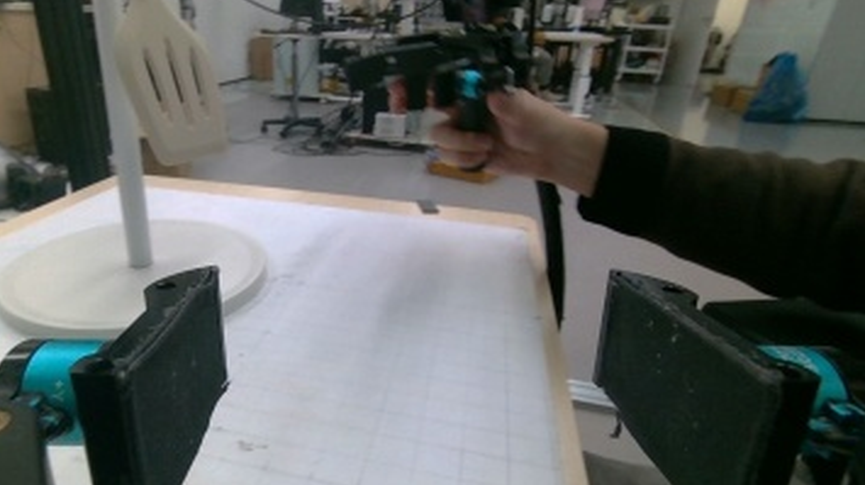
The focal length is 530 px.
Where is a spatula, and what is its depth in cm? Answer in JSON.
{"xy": [166, 71], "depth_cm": 34.9}
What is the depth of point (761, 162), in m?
0.40
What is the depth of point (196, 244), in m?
0.48
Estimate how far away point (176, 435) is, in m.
0.07
